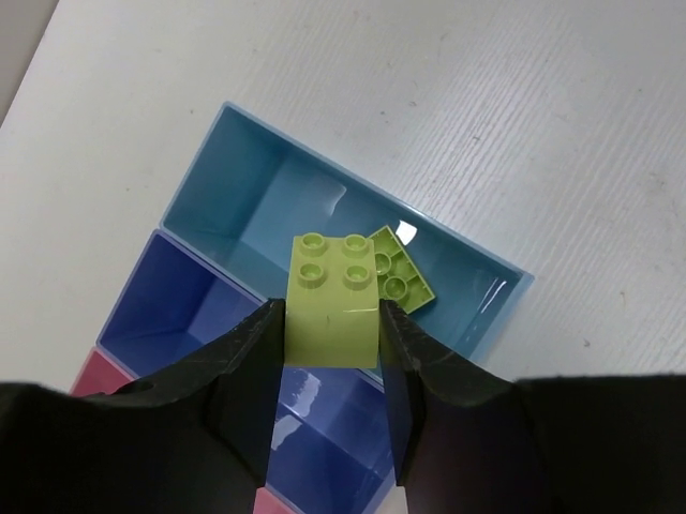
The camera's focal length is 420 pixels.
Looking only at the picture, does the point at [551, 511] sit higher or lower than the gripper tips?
lower
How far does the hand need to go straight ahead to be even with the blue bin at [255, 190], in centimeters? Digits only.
12.5
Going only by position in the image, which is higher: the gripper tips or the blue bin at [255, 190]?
the blue bin at [255, 190]
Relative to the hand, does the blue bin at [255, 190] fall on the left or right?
left
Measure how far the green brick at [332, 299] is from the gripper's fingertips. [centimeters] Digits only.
1.2
